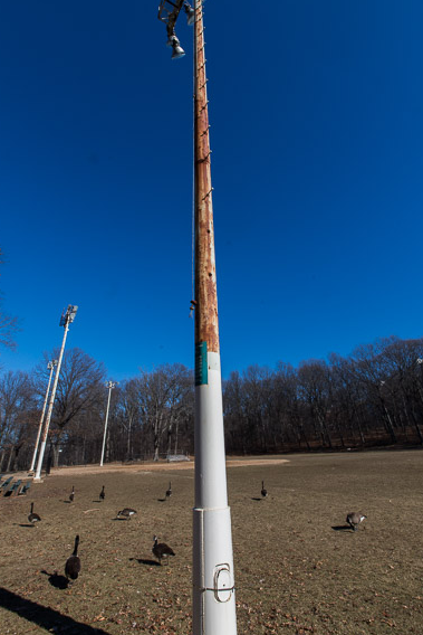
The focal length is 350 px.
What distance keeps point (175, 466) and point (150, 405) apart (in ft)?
92.5

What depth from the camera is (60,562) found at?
25.0 ft

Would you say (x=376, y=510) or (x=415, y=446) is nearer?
(x=376, y=510)

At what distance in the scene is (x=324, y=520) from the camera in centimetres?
1061

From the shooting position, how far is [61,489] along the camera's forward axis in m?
21.2

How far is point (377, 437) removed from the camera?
6699cm

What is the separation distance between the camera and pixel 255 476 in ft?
78.6

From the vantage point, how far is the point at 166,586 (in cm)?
633

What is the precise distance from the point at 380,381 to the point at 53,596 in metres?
69.1

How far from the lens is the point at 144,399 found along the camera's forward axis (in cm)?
6793

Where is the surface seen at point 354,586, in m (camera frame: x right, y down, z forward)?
(2.28, 4.25, 5.98)

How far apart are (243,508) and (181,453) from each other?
54552mm

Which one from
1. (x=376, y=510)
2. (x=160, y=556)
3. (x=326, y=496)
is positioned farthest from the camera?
(x=326, y=496)

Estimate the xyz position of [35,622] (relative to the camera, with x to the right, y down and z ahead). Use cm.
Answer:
(-242, 415, 516)

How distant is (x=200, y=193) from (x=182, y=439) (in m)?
81.9

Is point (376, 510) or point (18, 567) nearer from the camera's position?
point (18, 567)

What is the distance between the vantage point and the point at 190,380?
72.7m

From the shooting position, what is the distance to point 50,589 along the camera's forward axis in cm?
624

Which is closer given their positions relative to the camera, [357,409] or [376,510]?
[376,510]

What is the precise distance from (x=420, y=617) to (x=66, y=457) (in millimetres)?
86213

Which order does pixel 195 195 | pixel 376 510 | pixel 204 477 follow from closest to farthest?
pixel 204 477, pixel 195 195, pixel 376 510

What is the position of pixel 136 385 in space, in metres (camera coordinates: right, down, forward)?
(-14.84, 13.08, 70.82)

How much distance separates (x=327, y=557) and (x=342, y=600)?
6.85 feet
